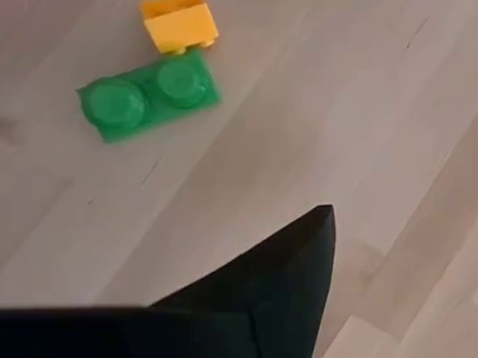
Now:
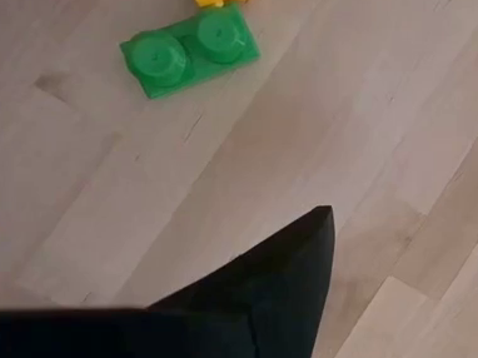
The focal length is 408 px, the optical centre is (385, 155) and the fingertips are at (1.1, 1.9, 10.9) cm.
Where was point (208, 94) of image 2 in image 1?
[168, 137]
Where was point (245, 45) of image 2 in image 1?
[206, 90]
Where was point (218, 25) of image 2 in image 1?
[178, 72]
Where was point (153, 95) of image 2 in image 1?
[110, 140]
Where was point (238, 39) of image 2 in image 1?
[198, 85]
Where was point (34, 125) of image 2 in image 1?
out of view
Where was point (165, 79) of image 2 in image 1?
[123, 124]
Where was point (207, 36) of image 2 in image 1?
[167, 83]
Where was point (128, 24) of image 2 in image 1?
[86, 71]
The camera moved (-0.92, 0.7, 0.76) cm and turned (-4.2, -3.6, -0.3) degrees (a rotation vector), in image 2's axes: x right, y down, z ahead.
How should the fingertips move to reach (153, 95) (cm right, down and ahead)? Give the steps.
Same point in image 1: (110, 140)
Lens distortion: small
Without the rotation = (110, 140) rotated by (4.2, 3.6, 0.3) degrees = (145, 110)
Shift in y = 110 − 95 = 15 px
Pixels from centre = 110 − 155 = -45 px
Depth = (focal length × move down − pixels from centre × move ahead) / shift = (408 × 0.7 − (-45) × 0.76) / 15 = (285.6 − (-34.2)) / 15 = 319.8 / 15 = 21.3 cm
Right of the camera = (x − centre x) × depth / focal length = (153 − 385) × 21.3 / 408 = -12.1 cm
Down from the camera = (y − centre y) × depth / focal length = (95 − 155) × 21.3 / 408 = -3.1 cm
From the fingertips = (right, down, depth) − fingertips = (-12.1, -3.1, 21.3) − (1.1, 1.9, 10.9) = (-13.2, -5.0, 10.4) cm
If I closed now, would that point be between the fingertips? no
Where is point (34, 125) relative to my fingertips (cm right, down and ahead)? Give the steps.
Same point in image 1: out of view, so can't triangulate
Depth by eye ≈ 21.5 cm
Right of the camera ≈ -18.7 cm
Down from the camera ≈ -1.6 cm
From the fingertips = (right, down, depth) − fingertips = (-18.7, -1.6, 21.5) − (1.1, 1.9, 10.9) = (-19.8, -3.5, 10.6) cm
If I closed now, would that point be between the fingertips? no
